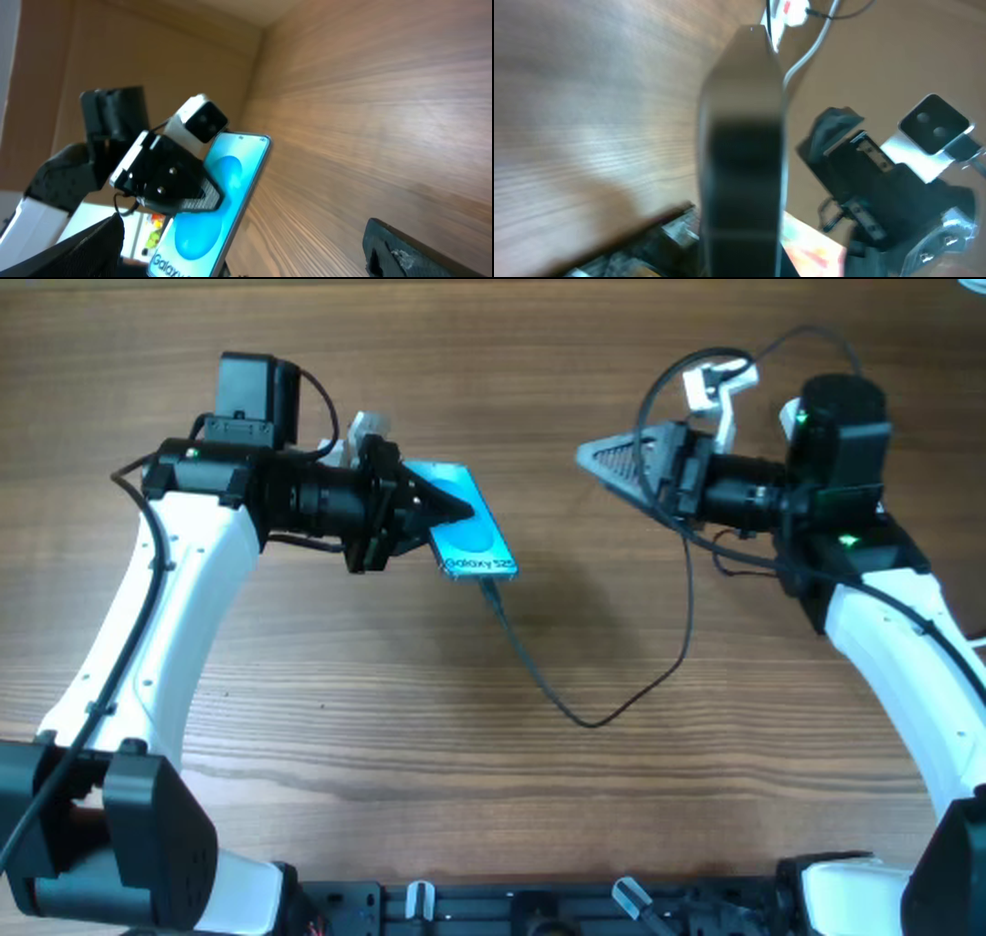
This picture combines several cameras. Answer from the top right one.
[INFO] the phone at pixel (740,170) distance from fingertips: 5.5 cm.
